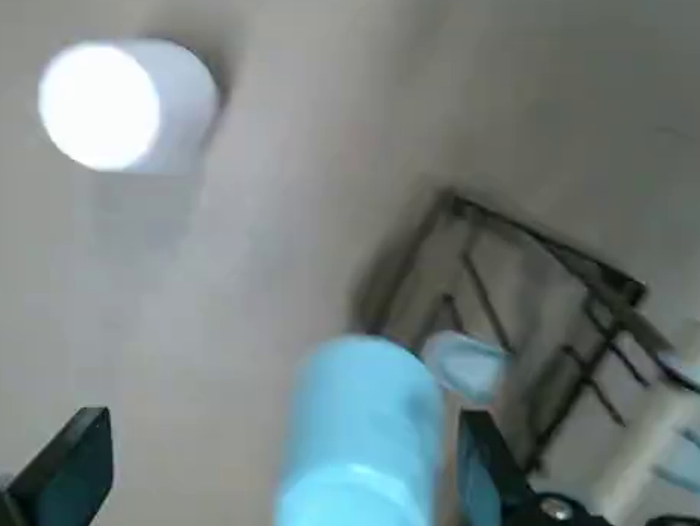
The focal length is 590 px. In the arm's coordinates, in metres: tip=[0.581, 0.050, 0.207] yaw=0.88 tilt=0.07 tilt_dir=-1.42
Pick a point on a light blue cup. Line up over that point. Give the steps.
Light blue cup: pixel (356, 494)
Spot straight below the gripper: (327, 252)
Offset right in the picture ≈ 0.019 m
Offset up in the picture ≈ -0.051 m
Picture right, in the arm's axes = (cos(yaw), sin(yaw)) = (cos(0.88), sin(0.88)) = (0.637, 0.771)
Picture up, in the arm's axes = (-sin(yaw), cos(yaw)) = (-0.771, 0.637)
Move = offset right × picture right + offset up × picture up = 0.019 × (0.637, 0.771) + (-0.051) × (-0.771, 0.637) = (0.051, -0.018) m
New position = tip + move = (0.581, 0.050) + (0.051, -0.018) = (0.632, 0.032) m
Distance to move = √(0.051² + (-0.018)²) = 0.054 m
Lined up before moving (within 0.02 m)? 0.054 ≥ 0.02, so no
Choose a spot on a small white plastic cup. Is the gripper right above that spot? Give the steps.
Small white plastic cup: pixel (123, 105)
Spot straight below the gripper: (327, 252)
Offset right in the picture ≈ -0.088 m
Offset up in the picture ≈ 0.086 m
Picture right, in the arm's axes = (cos(yaw), sin(yaw)) = (cos(0.88), sin(0.88)) = (0.637, 0.771)
Picture up, in the arm's axes = (-sin(yaw), cos(yaw)) = (-0.771, 0.637)
Move = offset right × picture right + offset up × picture up = -0.088 × (0.637, 0.771) + 0.086 × (-0.771, 0.637) = (-0.122, -0.013) m
New position = tip + move = (0.581, 0.050) + (-0.122, -0.013) = (0.459, 0.037) m
Distance to move = √((-0.122)² + (-0.013)²) = 0.123 m
Lined up (within 0.02 m)? 0.123 ≥ 0.02, so no
